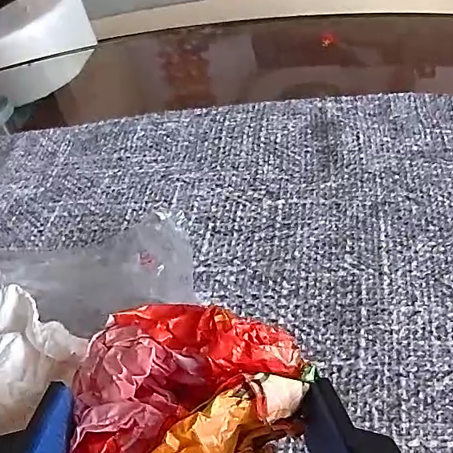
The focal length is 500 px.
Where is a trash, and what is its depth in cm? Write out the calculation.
Position in the image: (183, 393)
Opposite edges: (75, 399), (296, 425)
Span in the image = √((296 - 75)² + (425 - 399)²) = 223 px
True span ≈ 5.1 cm
Depth = focal length × true span / span in the image = 500 × 5.1 / 223 = 11.4 cm
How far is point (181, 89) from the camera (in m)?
0.282
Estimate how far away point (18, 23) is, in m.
1.019
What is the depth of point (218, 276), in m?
0.176
